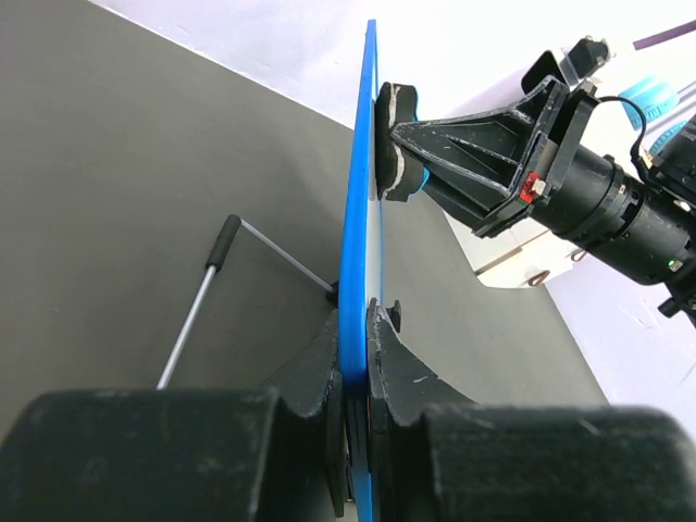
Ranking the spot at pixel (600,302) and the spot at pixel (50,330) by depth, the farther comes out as the spot at pixel (600,302).
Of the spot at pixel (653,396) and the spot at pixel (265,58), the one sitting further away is the spot at pixel (653,396).
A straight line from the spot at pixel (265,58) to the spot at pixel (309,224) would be 18.7 centimeters long.
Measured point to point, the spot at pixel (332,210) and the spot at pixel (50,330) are 28.0 centimeters apart.
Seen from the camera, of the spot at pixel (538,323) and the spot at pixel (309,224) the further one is the spot at pixel (538,323).
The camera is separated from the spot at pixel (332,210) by 43.8 centimeters.
